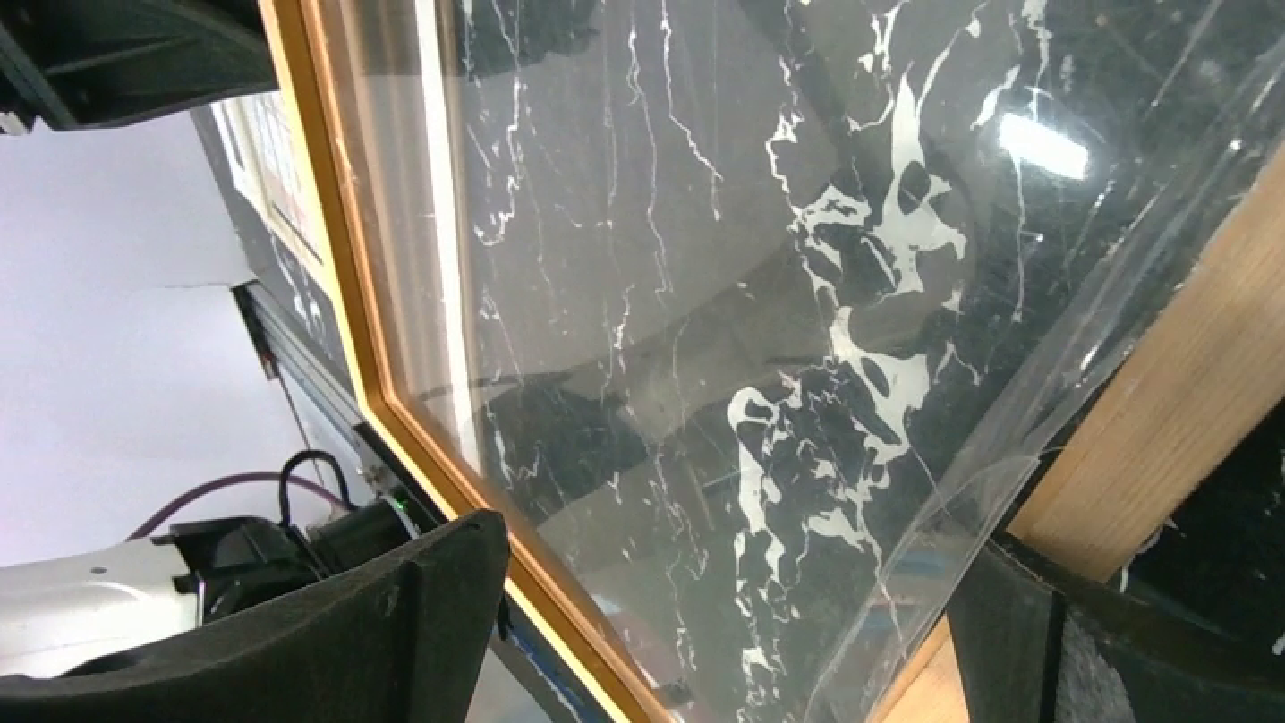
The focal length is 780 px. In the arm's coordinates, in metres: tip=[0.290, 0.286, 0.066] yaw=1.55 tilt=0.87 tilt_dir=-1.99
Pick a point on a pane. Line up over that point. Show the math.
Pane: at (782, 240)
Where the gripper would land: (882, 434)
Offset right in the picture ≈ -0.031 m
Offset up in the picture ≈ 0.038 m
Picture right, in the arm's axes = (cos(yaw), sin(yaw)) = (cos(1.55), sin(1.55)) = (0.021, 1.000)
Picture up, in the arm's axes = (-sin(yaw), cos(yaw)) = (-1.000, 0.021)
Move = offset right × picture right + offset up × picture up = -0.031 × (0.021, 1.000) + 0.038 × (-1.000, 0.021) = (-0.039, -0.030) m
New position = tip + move = (0.290, 0.286) + (-0.039, -0.030) = (0.251, 0.256) m
Distance to move = √((-0.039)² + (-0.030)²) = 0.049 m
Lined up before the move (within 0.02 m)? 0.049 ≥ 0.02, so no
